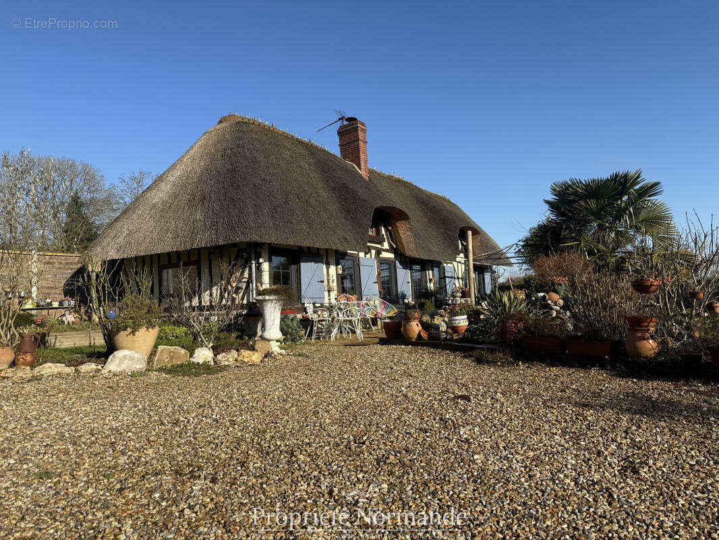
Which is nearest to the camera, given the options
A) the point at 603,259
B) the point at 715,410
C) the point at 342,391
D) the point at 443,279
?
the point at 715,410

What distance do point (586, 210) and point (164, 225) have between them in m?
12.0

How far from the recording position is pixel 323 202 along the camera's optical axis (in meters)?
10.4

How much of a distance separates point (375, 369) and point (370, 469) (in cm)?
309

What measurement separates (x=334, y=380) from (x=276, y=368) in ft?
3.94

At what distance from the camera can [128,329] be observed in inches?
236

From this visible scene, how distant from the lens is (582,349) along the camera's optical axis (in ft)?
17.6

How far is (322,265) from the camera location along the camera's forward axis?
10352 mm

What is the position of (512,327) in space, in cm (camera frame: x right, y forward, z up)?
(215, 612, -80)

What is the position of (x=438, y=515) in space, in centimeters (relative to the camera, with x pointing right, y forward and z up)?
(37, 207, -117)

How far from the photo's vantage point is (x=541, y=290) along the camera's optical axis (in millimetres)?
13336

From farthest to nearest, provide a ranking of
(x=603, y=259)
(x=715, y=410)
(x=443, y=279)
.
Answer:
(x=443, y=279), (x=603, y=259), (x=715, y=410)

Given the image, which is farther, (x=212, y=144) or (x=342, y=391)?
(x=212, y=144)

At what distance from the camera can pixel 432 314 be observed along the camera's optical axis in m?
9.31

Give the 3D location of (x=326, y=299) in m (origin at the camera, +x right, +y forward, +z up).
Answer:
(-0.79, 10.53, -0.71)

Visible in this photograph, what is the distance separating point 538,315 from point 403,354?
2.31m

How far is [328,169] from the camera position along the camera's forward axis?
39.7 feet

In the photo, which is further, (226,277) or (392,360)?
(226,277)

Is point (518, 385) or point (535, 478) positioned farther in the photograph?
point (518, 385)

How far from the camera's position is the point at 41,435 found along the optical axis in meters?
3.25

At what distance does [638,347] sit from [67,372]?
676cm

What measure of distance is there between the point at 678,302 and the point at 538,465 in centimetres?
427

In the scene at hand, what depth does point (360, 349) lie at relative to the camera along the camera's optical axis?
7.43 m
